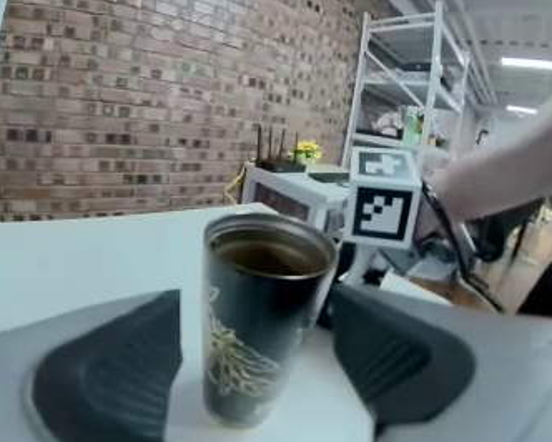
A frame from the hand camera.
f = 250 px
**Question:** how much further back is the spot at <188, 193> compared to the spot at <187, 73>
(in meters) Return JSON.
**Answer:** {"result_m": 0.262}

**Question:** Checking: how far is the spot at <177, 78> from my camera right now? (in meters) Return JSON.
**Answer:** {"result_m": 0.910}

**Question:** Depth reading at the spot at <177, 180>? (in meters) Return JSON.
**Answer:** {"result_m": 1.117}

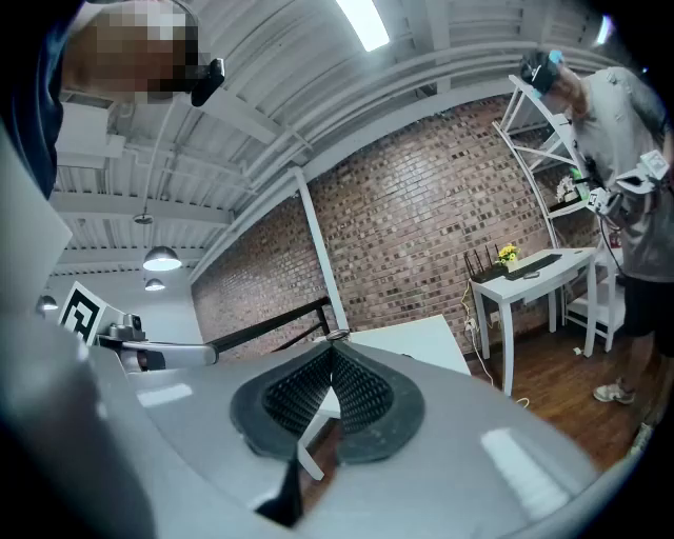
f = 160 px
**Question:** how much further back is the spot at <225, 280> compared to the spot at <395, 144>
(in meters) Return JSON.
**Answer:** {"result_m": 1.341}

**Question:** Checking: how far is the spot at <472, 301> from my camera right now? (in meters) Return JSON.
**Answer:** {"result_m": 1.063}

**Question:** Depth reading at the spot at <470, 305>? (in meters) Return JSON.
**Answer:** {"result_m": 1.073}

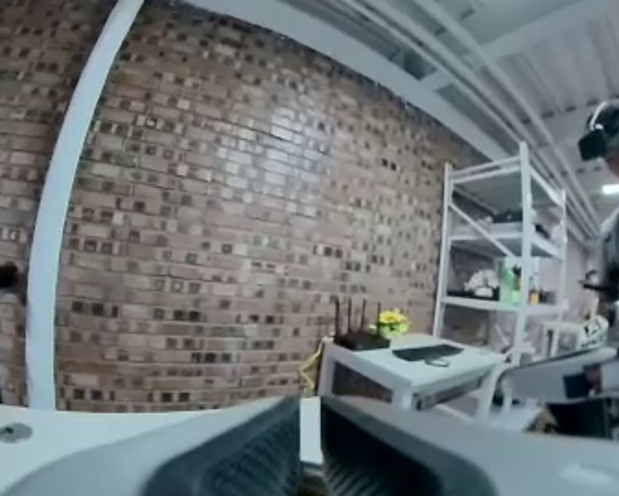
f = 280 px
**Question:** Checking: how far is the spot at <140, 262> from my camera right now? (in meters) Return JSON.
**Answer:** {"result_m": 0.954}

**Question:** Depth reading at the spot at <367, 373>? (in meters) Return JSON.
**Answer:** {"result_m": 1.038}

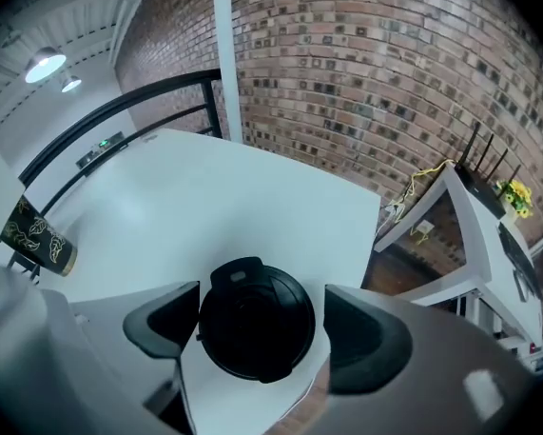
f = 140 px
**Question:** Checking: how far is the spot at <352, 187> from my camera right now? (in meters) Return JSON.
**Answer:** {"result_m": 0.210}

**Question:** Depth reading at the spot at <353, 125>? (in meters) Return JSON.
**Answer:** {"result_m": 0.571}

